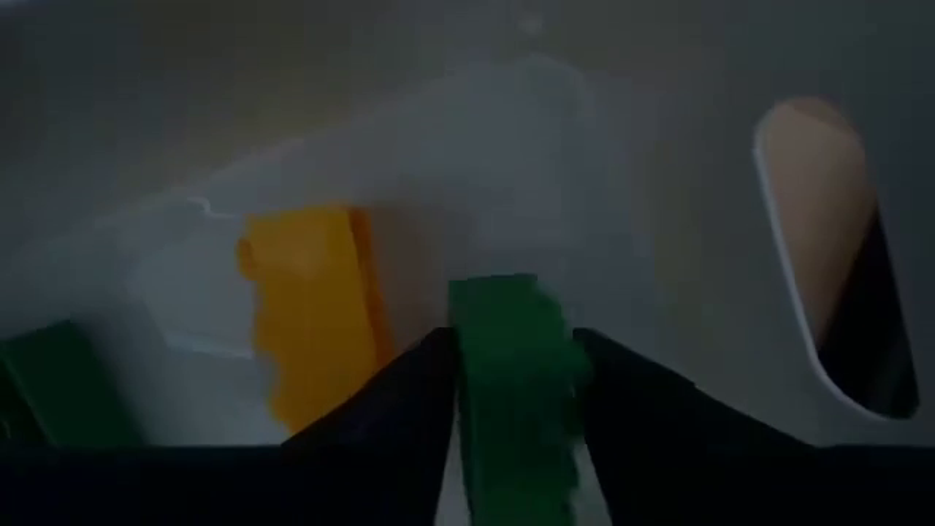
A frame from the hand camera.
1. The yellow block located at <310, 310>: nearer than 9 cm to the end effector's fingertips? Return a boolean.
True
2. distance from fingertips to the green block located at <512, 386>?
About 1.0 in from the green block located at <512, 386>.
